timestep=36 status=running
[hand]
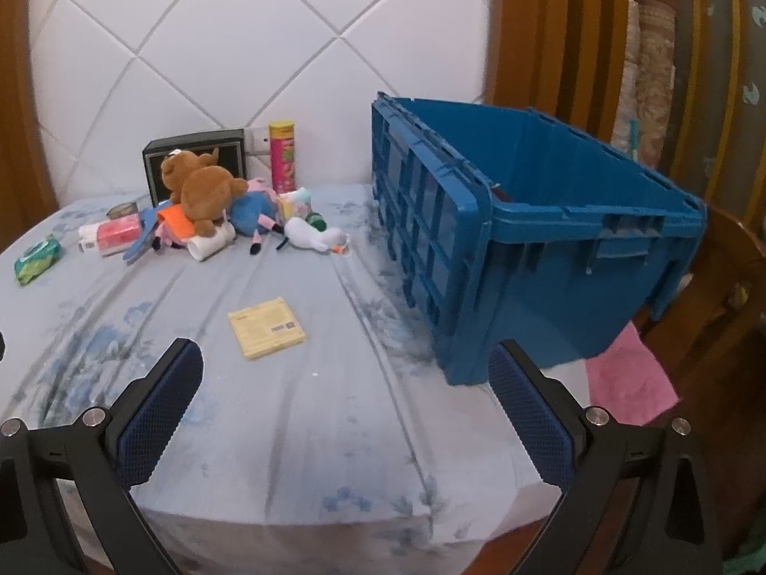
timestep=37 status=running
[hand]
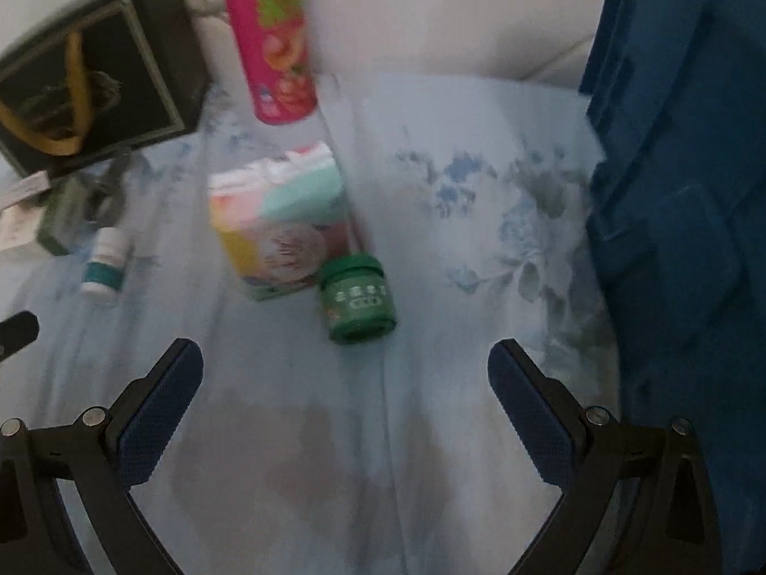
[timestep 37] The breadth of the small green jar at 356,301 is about 4.0 cm.
